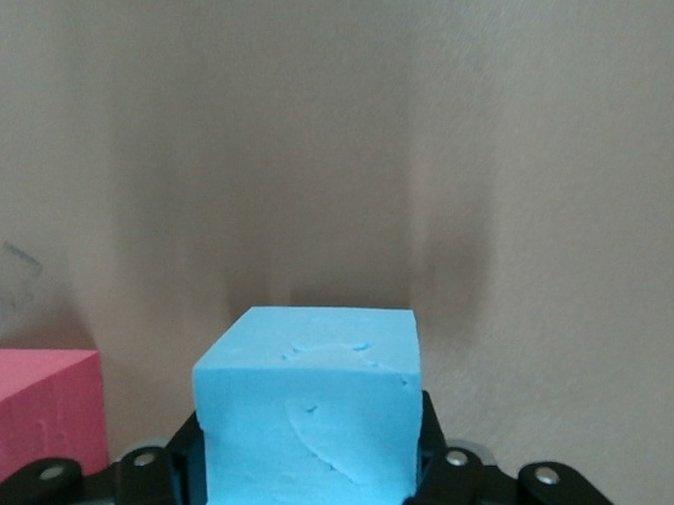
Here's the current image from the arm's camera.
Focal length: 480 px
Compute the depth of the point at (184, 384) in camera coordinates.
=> Approximately 7.8in.
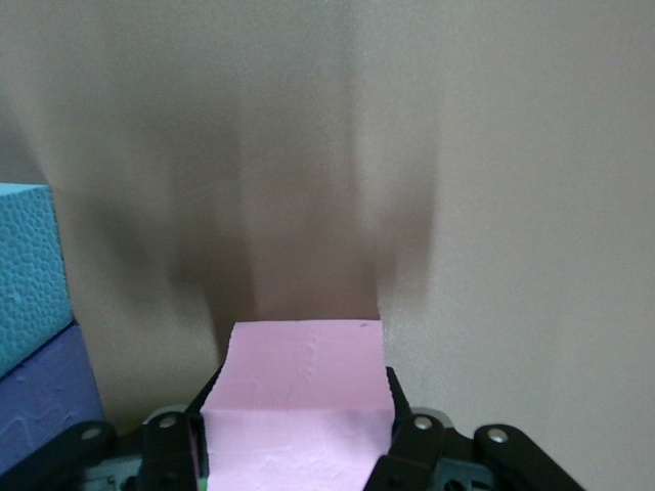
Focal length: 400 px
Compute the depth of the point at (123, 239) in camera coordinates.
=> Approximately 6.2in.
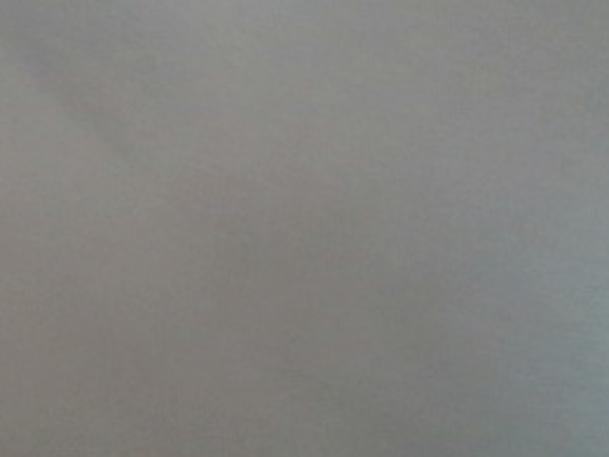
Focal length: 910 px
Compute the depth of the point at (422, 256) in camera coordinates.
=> Approximately 12.0in.
